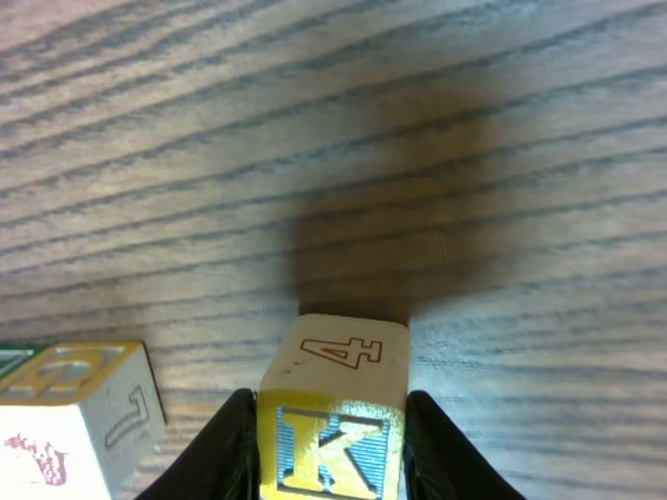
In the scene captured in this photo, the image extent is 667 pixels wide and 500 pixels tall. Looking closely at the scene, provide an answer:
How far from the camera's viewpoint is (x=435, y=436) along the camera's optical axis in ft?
0.241

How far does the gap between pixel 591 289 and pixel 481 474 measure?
0.061 m

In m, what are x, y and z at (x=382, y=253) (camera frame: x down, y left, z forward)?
(0.001, -0.012, 0.109)

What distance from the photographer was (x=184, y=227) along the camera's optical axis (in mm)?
116

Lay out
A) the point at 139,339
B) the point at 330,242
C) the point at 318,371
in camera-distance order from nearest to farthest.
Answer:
the point at 318,371
the point at 330,242
the point at 139,339

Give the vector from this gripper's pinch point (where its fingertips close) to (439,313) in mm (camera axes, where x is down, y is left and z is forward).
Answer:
(-19, -24, 17)

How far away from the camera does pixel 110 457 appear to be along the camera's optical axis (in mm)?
113

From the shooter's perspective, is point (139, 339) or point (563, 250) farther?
point (139, 339)

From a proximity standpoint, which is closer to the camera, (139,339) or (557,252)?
(557,252)

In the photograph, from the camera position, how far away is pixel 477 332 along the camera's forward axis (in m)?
0.112

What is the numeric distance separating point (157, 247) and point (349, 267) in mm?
51

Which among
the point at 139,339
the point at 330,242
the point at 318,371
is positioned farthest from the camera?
the point at 139,339

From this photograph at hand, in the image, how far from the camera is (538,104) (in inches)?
3.64

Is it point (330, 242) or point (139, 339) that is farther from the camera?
point (139, 339)

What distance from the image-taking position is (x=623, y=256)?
0.099m

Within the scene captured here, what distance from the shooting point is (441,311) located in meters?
0.112

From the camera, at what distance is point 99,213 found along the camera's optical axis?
0.120 metres

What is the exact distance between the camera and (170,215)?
11.6 centimetres

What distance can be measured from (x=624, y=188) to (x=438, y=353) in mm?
57

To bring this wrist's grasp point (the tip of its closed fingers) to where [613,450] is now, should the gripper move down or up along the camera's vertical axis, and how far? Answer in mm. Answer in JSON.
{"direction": "down", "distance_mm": 18}

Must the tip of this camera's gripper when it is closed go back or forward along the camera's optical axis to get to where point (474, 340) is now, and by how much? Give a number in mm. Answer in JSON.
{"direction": "forward", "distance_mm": 18}

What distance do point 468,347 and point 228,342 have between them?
0.065 metres

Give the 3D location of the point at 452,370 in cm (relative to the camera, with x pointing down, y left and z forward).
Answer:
(3.1, -3.1, 11.6)

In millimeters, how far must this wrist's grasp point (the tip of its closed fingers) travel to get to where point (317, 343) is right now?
16

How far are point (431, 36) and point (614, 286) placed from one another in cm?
7.0

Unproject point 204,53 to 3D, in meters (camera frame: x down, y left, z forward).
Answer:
(-0.044, 0.029, 0.101)

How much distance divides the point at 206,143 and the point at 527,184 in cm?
7.5
